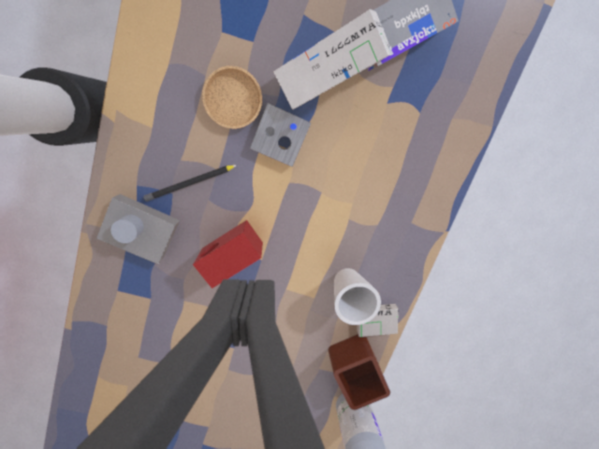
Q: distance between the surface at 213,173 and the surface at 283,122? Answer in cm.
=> 11.4
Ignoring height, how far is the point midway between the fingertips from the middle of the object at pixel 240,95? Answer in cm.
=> 10.2
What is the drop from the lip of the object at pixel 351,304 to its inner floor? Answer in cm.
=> 6.7
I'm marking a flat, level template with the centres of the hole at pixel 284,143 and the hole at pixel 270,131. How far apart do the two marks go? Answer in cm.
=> 2.3
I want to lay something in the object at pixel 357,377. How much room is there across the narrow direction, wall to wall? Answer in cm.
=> 5.4
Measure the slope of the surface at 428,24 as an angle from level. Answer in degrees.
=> 0
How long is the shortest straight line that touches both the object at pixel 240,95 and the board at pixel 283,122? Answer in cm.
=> 0.6
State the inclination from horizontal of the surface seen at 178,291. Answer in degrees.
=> 0
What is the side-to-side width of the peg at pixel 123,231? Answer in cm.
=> 3.1
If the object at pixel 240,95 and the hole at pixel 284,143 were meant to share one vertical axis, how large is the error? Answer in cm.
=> 8.4
